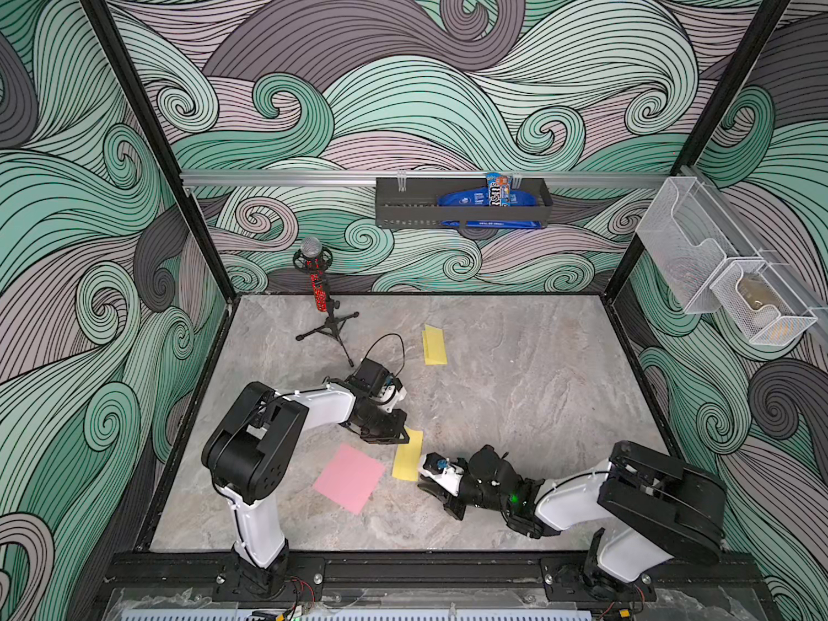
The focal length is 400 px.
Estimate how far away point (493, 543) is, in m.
0.79
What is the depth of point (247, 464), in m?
0.49
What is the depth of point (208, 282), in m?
1.16
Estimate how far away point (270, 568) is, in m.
0.64
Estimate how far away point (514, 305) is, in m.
1.22
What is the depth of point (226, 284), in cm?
121.8
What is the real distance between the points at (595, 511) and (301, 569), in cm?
53.9
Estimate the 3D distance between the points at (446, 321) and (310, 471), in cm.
55.1
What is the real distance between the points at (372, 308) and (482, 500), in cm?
64.5
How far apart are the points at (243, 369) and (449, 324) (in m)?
0.58
